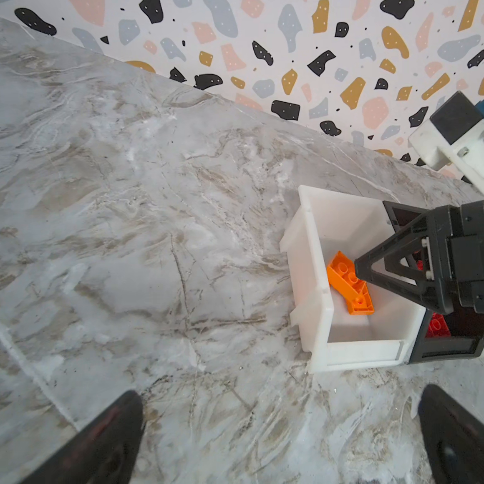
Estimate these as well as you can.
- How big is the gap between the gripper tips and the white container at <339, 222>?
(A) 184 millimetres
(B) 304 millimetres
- B
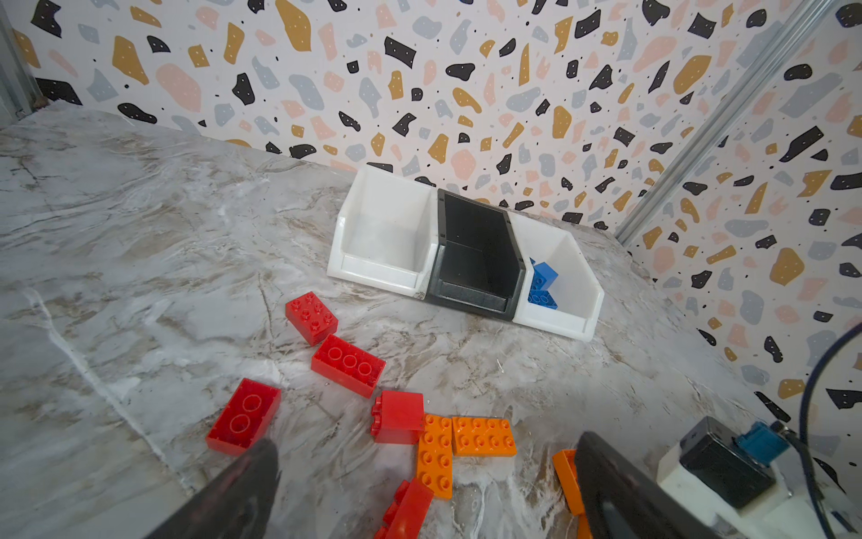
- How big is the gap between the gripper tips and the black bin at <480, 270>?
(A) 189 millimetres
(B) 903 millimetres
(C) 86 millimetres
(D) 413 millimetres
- D
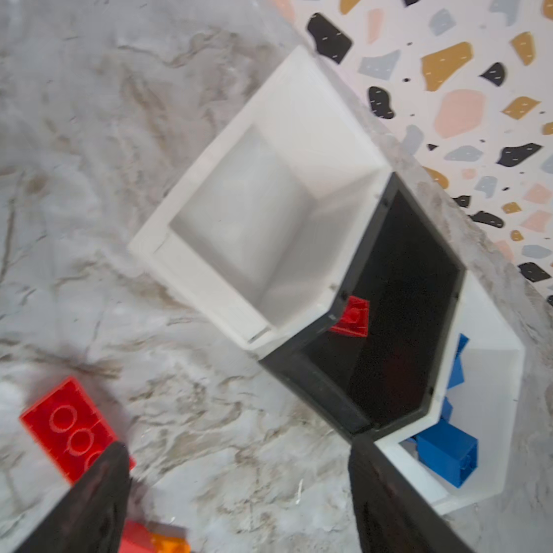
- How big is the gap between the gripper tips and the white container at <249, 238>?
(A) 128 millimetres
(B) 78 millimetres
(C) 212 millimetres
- C
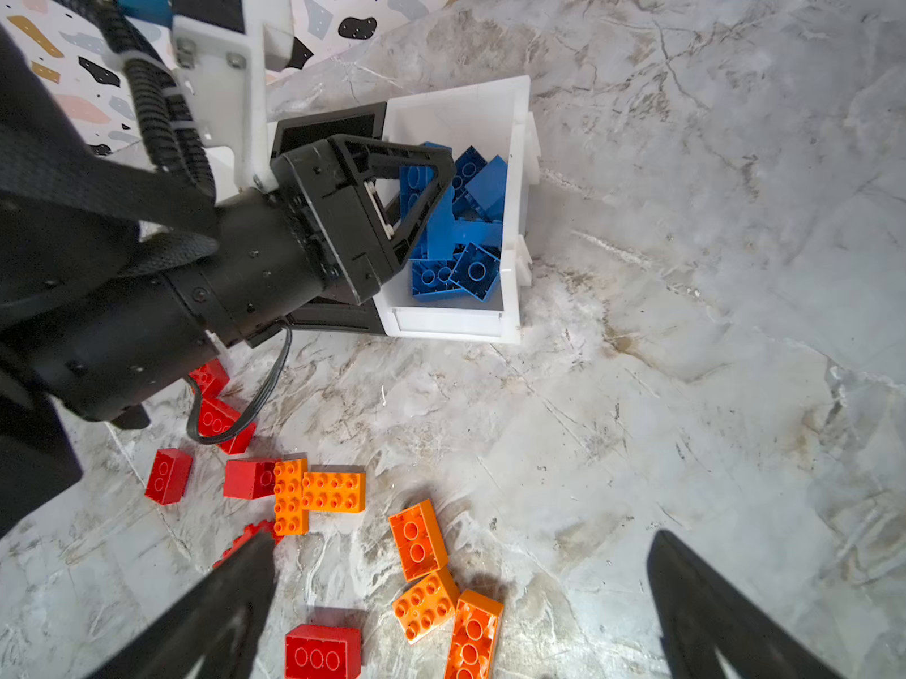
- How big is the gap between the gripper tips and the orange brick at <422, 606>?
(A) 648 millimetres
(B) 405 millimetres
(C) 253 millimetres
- C
